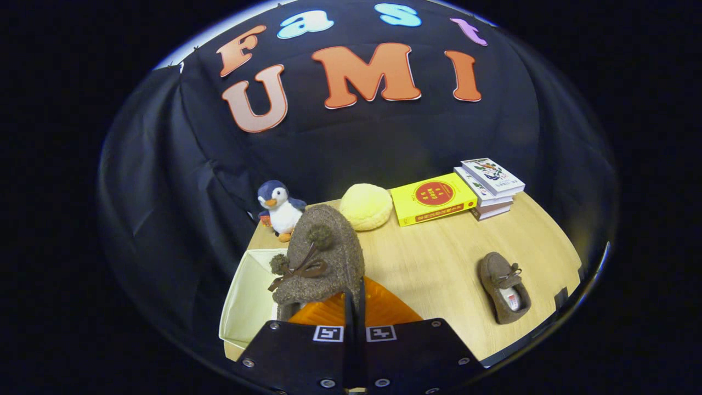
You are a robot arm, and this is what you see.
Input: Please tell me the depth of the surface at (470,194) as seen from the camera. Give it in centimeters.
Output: 50.2
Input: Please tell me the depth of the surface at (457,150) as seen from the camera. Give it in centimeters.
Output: 66.9
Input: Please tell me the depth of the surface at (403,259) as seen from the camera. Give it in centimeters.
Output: 45.2
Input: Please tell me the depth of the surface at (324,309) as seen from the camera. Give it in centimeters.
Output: 9.2
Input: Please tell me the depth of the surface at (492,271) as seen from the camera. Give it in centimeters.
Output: 28.7
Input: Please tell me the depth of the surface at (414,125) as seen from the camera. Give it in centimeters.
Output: 61.1
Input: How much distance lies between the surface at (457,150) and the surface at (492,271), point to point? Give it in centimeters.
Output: 60.1
